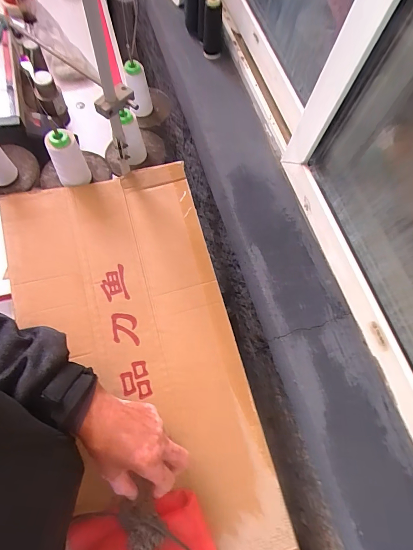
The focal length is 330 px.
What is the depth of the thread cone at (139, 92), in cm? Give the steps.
Endpoints: (130, 60), (145, 117)
Physical size ≈ 12.3 cm
Size in pixels = √((145 − 130)² + (117 − 60)²) = 59 px
Distance from the camera = focal length × physical size ÷ size in pixels = 330 × 12.3 ÷ 59 = 68.8 cm
